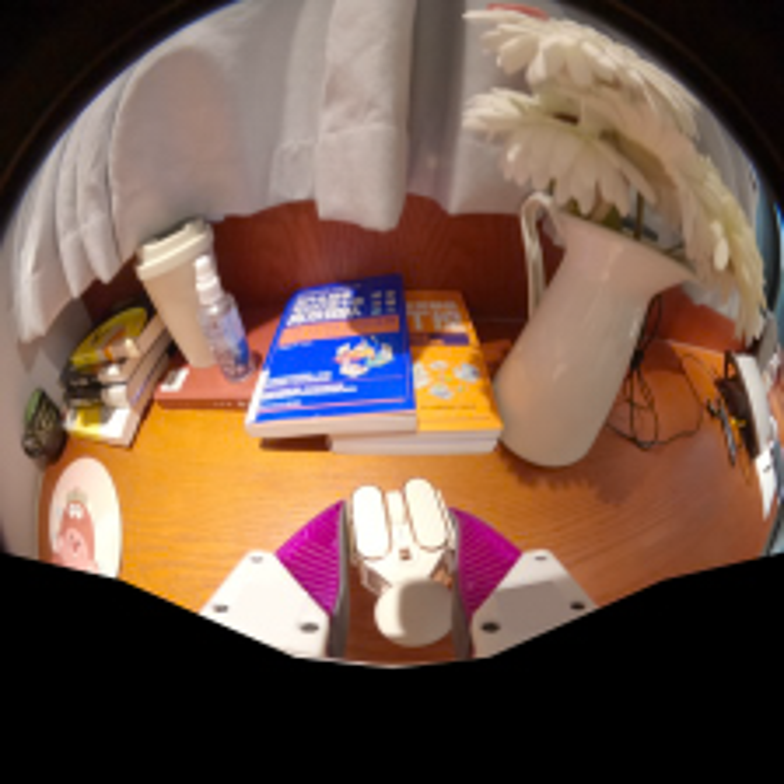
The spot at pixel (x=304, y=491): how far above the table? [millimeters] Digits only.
0

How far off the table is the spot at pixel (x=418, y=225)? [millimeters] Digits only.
131

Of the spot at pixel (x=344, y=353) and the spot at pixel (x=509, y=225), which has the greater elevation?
spot at pixel (x=509, y=225)

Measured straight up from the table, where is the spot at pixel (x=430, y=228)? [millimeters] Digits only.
128

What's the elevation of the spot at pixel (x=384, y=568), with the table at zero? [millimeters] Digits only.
110

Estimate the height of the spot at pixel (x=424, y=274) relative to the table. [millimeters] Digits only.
66

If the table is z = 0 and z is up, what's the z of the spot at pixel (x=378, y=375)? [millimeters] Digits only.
59

